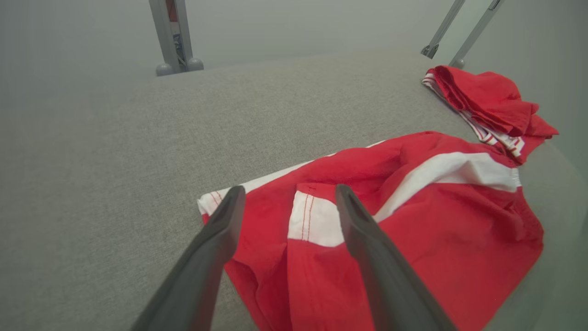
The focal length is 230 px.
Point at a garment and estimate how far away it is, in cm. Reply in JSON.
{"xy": [483, 95], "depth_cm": 37.3}
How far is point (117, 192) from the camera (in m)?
0.191
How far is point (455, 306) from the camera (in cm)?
16.9
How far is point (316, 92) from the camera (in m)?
0.333
